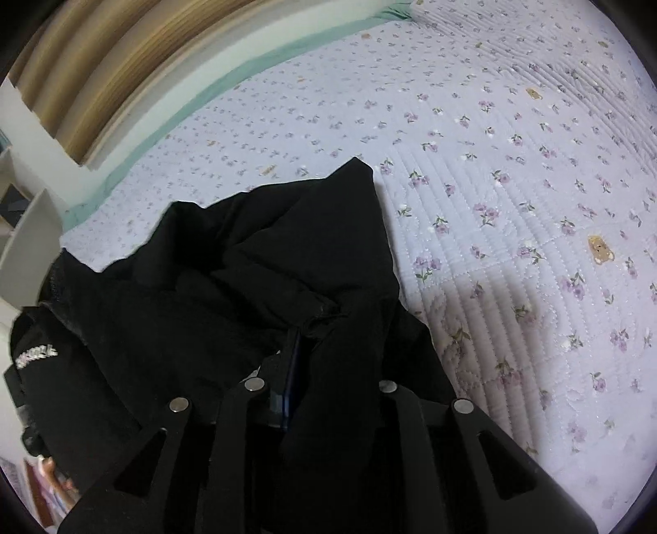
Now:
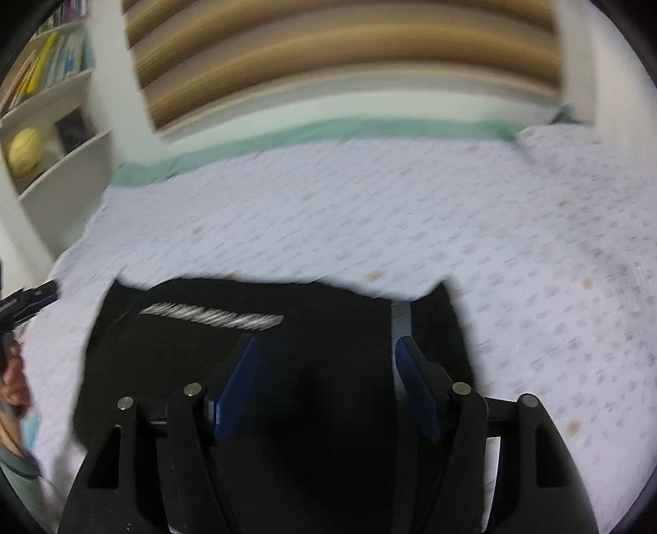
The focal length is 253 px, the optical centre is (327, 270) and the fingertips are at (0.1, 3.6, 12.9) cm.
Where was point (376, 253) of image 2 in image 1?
[274, 151]
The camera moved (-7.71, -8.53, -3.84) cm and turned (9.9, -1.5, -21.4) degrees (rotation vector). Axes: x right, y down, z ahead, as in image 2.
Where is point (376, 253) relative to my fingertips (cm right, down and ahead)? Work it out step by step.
In image 1: (274, 151)
Lens distortion: too large to triangulate
Depth by eye: about 34.5 cm
Right of the camera: about 6.9 cm
Down from the camera: about -2.4 cm
Offset = (right, down, depth) - fingertips = (6.9, -2.4, 34.5) - (0.1, 3.6, 12.9) = (6.8, -6.0, 21.6) cm
If I closed now, would that point be between the fingertips? no
